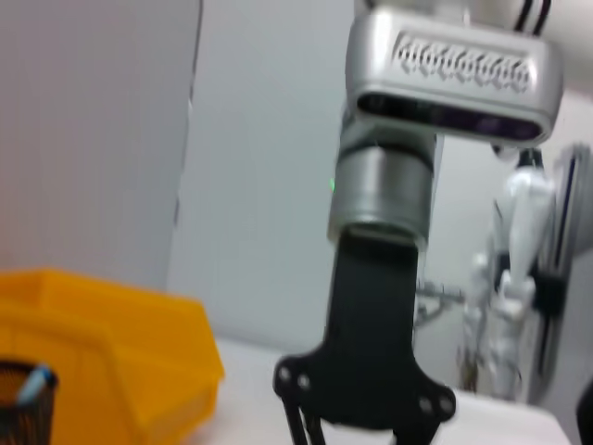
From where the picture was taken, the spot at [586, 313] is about 1.82 m away.
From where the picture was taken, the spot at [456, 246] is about 2.42 m away.
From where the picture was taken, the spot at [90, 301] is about 0.57 m away.
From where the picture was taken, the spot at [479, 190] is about 2.39 m away.
